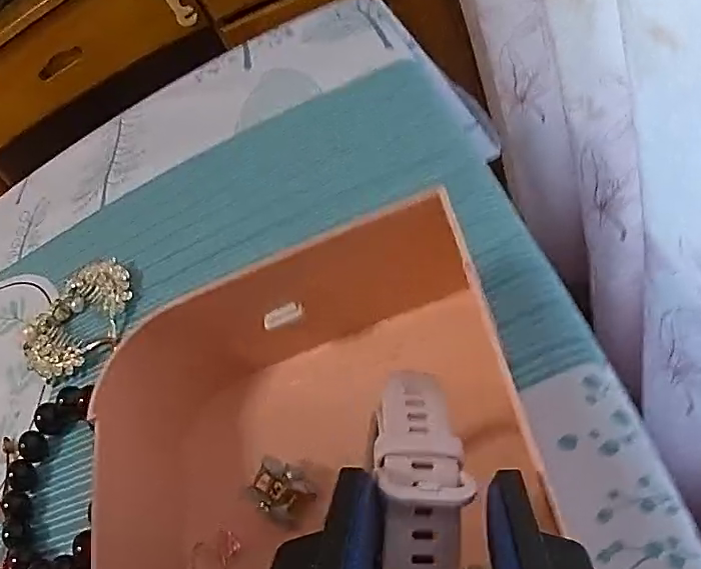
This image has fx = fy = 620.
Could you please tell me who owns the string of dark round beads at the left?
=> I'm sorry, but the photo can't show who owns the beads.
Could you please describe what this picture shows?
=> A dark two-fingered gripper is around a pale watch-like strap in an open peach-coloured box, which also holds a small flower-like ornament and sits on a table with a teal and white patterned covering, beside a dark beaded loop and a piece of pearly beaded jewellery.
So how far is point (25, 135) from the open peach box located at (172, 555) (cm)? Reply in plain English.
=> The straight-line distance between point (25, 135) and the open peach box located at (172, 555) is 98.7 cm.
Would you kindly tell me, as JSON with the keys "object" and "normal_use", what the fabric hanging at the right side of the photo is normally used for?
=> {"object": "curtain", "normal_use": "covering a window to block light and give privacy"}
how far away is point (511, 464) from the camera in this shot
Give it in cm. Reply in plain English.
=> The z-distance from the camera to point (511, 464) is 17.2 cm.
